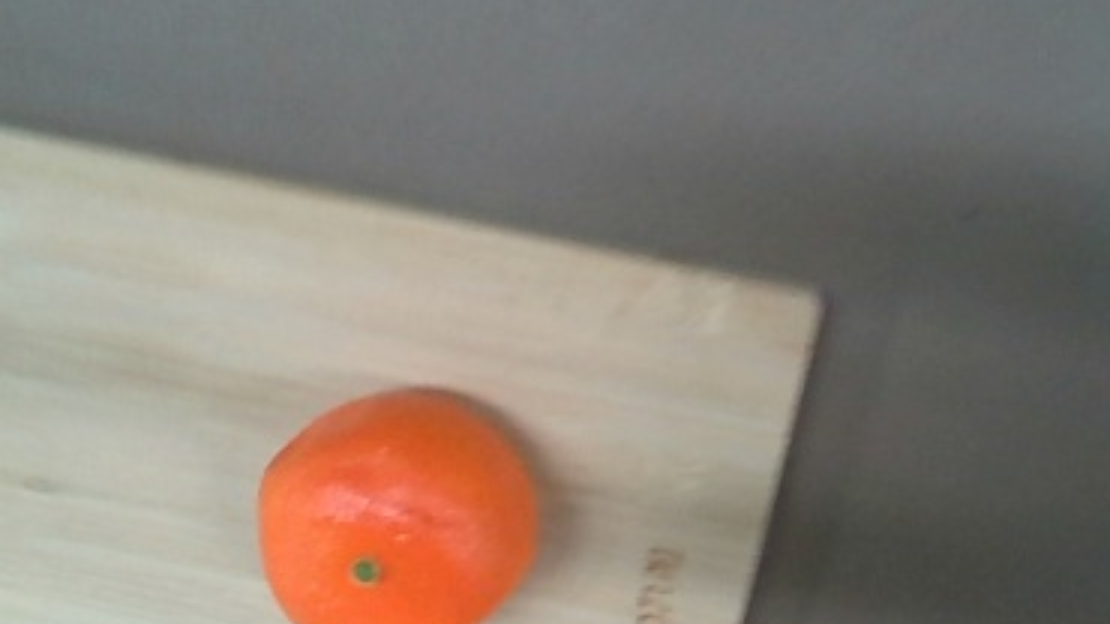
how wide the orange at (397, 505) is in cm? 7.5
